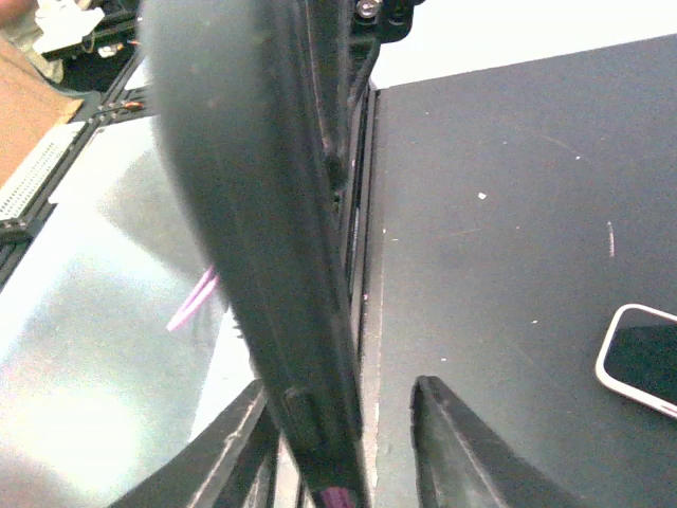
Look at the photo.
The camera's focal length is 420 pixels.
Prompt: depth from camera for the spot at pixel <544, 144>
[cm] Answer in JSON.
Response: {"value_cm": 47.9}

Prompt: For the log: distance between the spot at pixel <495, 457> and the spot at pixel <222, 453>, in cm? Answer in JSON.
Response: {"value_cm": 4.1}

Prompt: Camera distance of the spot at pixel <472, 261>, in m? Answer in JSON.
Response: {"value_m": 0.413}

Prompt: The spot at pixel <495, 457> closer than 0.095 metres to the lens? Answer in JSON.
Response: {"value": true}

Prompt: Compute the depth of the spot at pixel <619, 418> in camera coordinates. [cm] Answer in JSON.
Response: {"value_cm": 30.1}

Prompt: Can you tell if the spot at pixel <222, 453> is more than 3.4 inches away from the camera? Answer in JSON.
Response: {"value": false}

